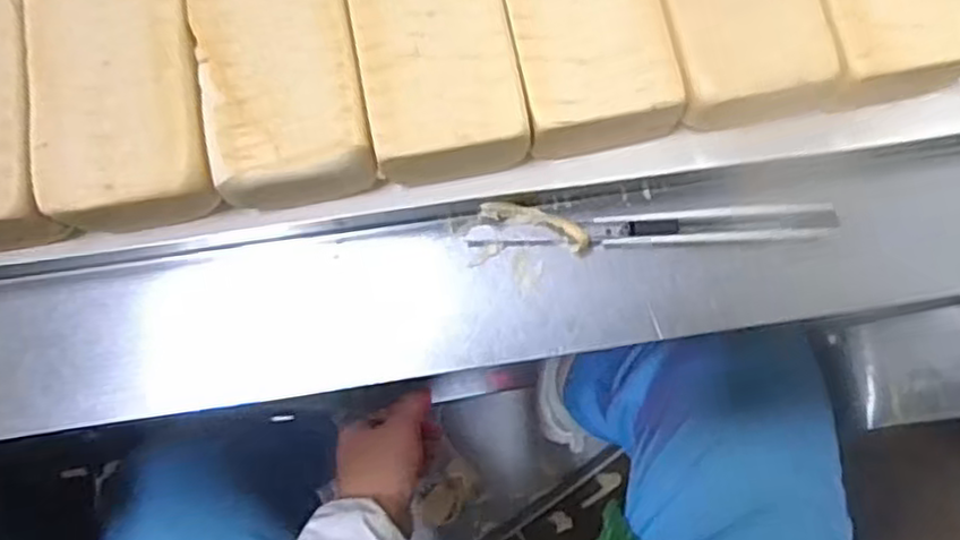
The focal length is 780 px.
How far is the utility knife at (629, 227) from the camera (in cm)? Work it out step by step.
Edge pixels: (464, 227), (838, 227)
Physical size across the view: about 19.6 cm
Apparent size = 838 - 464 = 374 px
Depth = focal length * physical size / apparent size = 780 * 19.6 / 374 = 40.9 cm
